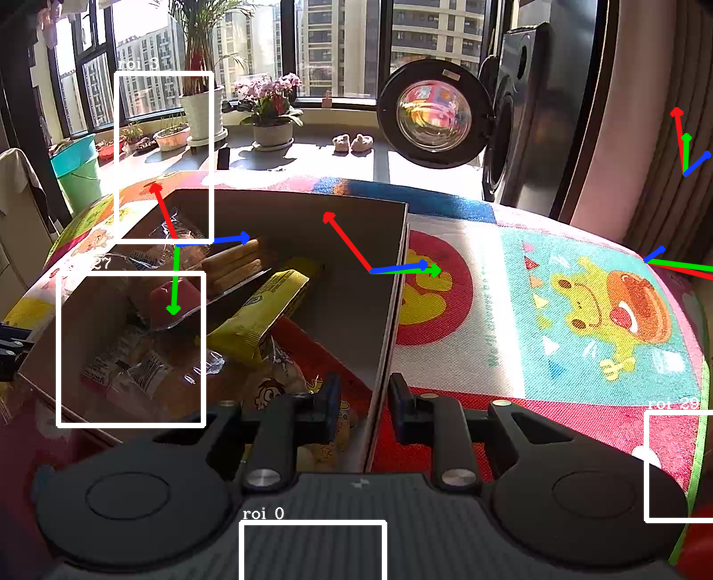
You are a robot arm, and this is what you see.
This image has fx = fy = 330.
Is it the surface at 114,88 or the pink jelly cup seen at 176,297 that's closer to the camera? Looking at the surface at 114,88 and the pink jelly cup seen at 176,297, the camera sits closer to the pink jelly cup seen at 176,297.
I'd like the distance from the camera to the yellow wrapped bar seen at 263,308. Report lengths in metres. The range from the camera to the yellow wrapped bar seen at 263,308 is 0.2 m.
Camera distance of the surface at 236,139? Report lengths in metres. The estimated depth of the surface at 236,139 from the camera is 2.1 m.
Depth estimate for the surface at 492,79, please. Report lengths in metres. The camera sees the surface at 492,79 at a depth of 1.4 m.
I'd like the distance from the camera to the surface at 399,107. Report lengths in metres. The picture puts the surface at 399,107 at a depth of 1.3 m.
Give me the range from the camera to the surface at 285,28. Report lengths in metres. From where the picture was taken, the surface at 285,28 is about 1.7 m away.
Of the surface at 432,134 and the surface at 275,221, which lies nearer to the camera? Looking at the surface at 432,134 and the surface at 275,221, the camera sits closer to the surface at 275,221.
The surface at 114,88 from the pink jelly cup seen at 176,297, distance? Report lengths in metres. The straight-line distance between the surface at 114,88 and the pink jelly cup seen at 176,297 is 3.8 m.
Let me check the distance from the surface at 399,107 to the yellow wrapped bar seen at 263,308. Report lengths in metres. The distance of the surface at 399,107 from the yellow wrapped bar seen at 263,308 is about 1.4 m.
